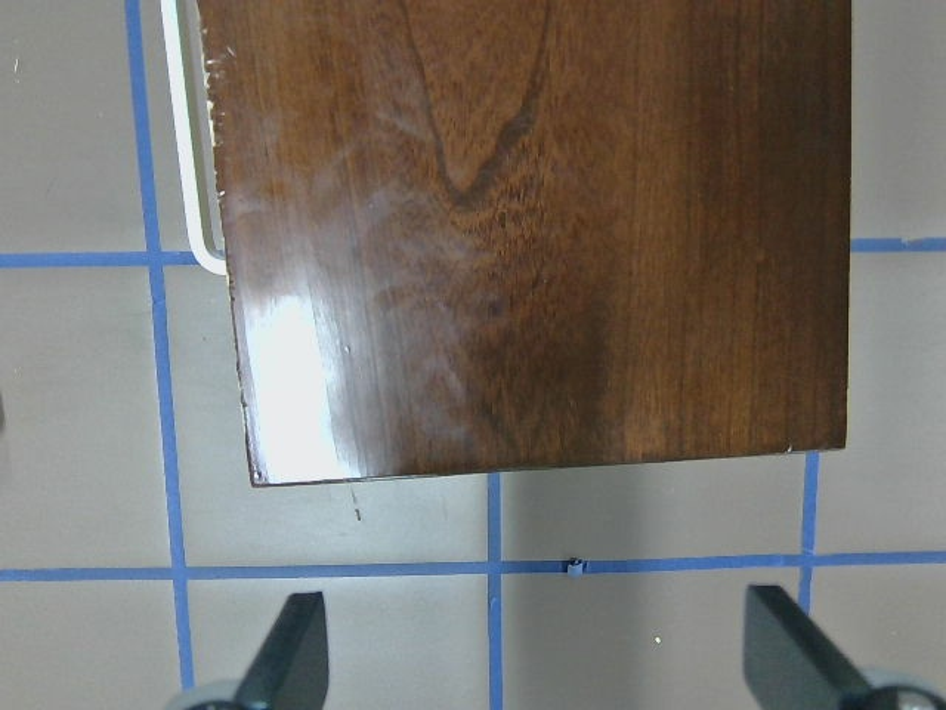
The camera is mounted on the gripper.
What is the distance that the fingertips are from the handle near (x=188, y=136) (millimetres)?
296
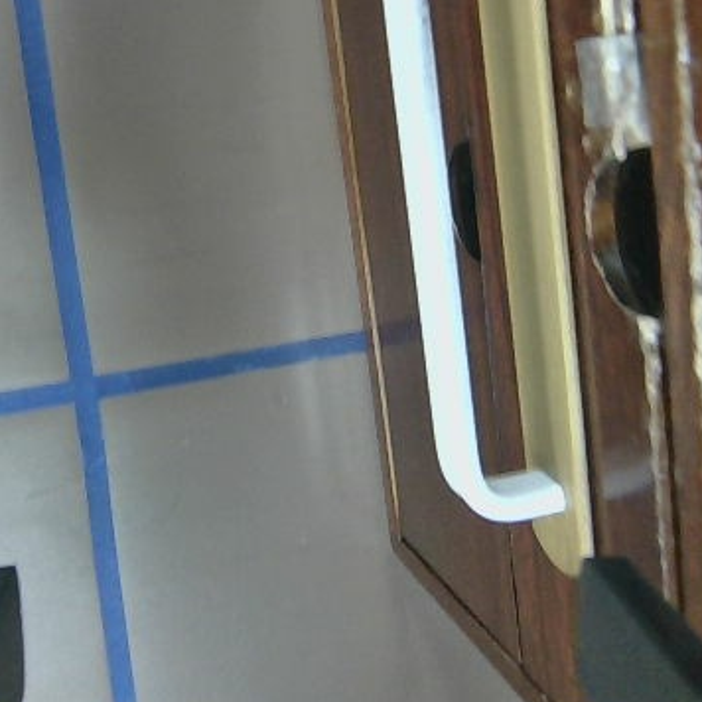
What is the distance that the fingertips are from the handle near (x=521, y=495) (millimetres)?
109
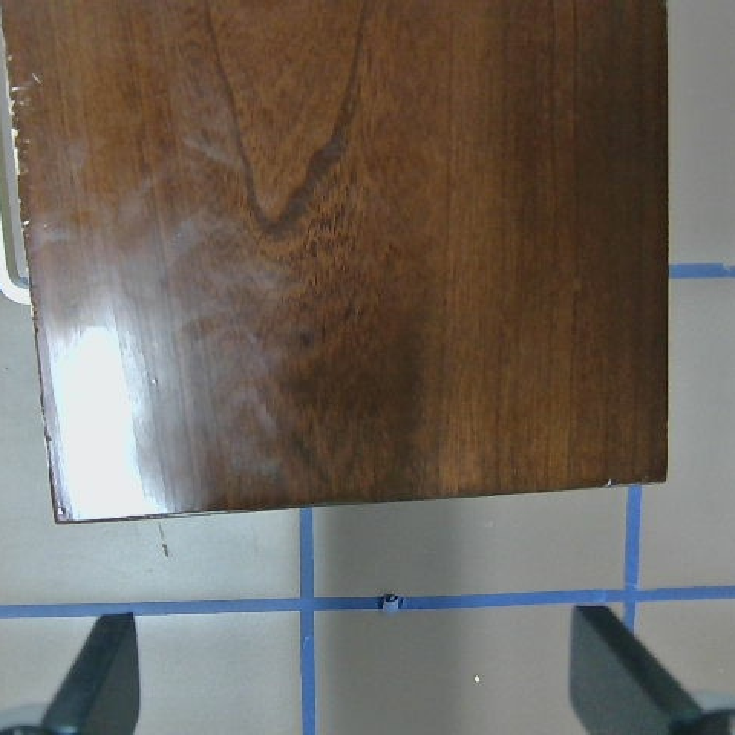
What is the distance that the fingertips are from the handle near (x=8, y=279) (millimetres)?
253
